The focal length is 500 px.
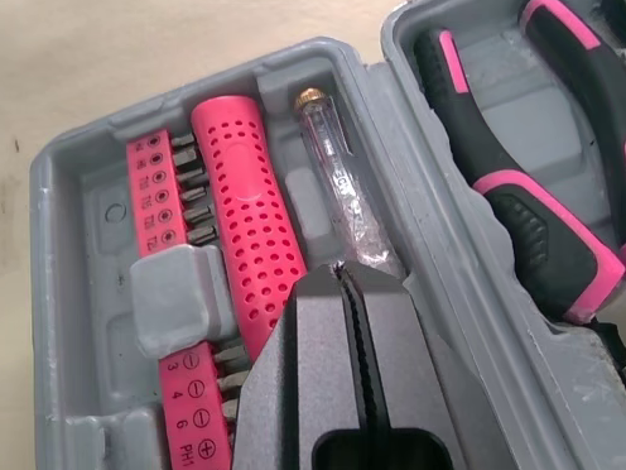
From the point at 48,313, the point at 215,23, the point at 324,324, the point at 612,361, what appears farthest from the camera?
the point at 215,23

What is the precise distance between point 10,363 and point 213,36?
14.8 cm

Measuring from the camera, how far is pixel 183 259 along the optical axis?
141 mm

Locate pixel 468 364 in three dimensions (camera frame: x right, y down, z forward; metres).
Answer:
(0.035, 0.029, 0.114)

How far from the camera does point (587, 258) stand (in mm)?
120

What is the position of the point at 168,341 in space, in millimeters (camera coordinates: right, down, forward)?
(-39, 28, 131)

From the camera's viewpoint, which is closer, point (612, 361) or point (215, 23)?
point (612, 361)

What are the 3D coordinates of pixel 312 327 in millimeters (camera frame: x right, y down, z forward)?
(0, 13, 71)

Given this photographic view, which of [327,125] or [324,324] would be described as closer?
[324,324]

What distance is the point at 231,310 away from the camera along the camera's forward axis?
0.449 ft

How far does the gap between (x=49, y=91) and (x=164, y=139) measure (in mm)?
89

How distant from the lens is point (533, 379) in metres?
0.113

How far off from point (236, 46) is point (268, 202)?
0.090 metres

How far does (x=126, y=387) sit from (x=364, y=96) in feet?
0.365

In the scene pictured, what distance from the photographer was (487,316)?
0.119 meters

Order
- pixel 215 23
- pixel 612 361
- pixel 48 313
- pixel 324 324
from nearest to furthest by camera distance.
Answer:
pixel 324 324
pixel 612 361
pixel 48 313
pixel 215 23

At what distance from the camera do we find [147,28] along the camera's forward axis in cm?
21.9

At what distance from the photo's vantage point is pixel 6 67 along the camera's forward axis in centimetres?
22.8

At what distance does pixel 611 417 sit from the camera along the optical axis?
10.8cm

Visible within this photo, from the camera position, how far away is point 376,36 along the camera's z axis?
186 mm

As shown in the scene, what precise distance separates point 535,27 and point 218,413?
14.8cm

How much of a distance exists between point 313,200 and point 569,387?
3.21 inches

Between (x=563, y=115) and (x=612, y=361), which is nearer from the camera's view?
(x=612, y=361)
